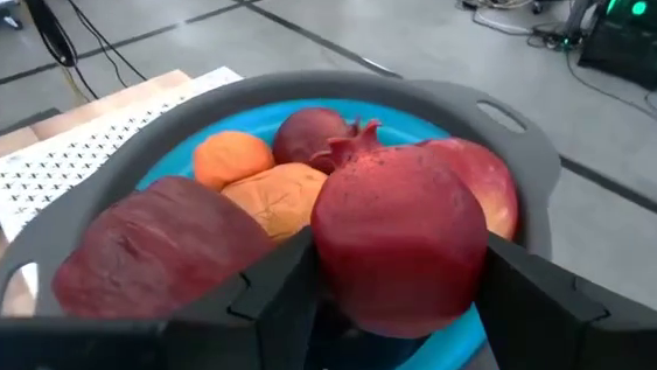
Input: What depth does the camera see the red fruit at pixel (398, 220) at? Measure in millimetres.
Output: 84 millimeters.
Input: Would a ruler show the red fruit at pixel (398, 220) as wider than 90 millimeters? Write 1 for yes and 0 for no.
Output: 0
